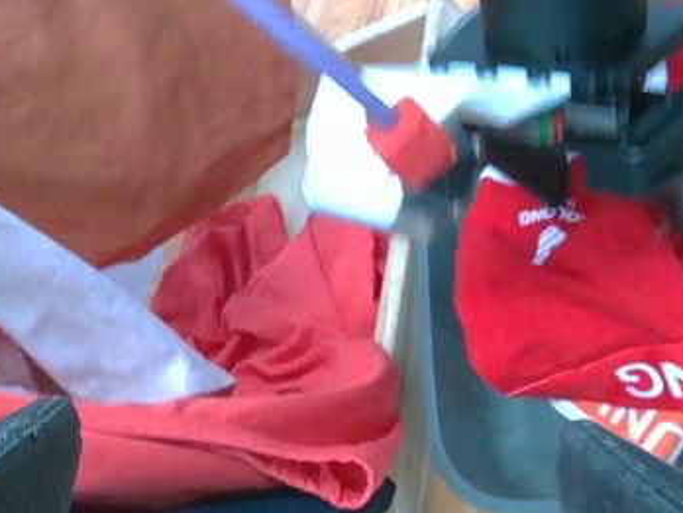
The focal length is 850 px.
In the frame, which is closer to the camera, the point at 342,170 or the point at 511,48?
the point at 342,170

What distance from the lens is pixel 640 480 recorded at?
11.1 cm

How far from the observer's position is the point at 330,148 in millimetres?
262

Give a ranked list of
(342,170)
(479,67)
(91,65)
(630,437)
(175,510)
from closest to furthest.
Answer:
(342,170) < (479,67) < (175,510) < (630,437) < (91,65)

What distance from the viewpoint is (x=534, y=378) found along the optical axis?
0.400 metres

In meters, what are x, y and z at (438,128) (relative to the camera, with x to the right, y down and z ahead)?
(0.027, -0.036, 0.244)

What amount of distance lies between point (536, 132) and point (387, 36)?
39.6 centimetres

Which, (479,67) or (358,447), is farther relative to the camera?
(358,447)

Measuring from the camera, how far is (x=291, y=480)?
35.7 cm

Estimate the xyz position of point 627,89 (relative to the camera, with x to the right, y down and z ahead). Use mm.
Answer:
(89, -51, 270)

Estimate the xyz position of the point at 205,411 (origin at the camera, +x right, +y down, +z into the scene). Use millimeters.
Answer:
(-55, 63, 337)

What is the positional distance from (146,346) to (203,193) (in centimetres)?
21.6

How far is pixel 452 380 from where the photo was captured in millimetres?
464

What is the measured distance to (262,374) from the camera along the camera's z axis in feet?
1.855

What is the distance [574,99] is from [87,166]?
0.337 meters

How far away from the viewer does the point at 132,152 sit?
510mm

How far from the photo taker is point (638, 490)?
0.111 m

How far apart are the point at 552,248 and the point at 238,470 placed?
0.564 ft

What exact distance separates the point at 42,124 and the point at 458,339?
0.271 m

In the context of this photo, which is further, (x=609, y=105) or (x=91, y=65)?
(x=91, y=65)

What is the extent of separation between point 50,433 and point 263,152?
39.7cm

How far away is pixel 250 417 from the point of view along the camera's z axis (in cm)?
34.8

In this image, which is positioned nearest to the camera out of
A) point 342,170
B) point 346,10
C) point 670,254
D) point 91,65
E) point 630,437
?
point 342,170
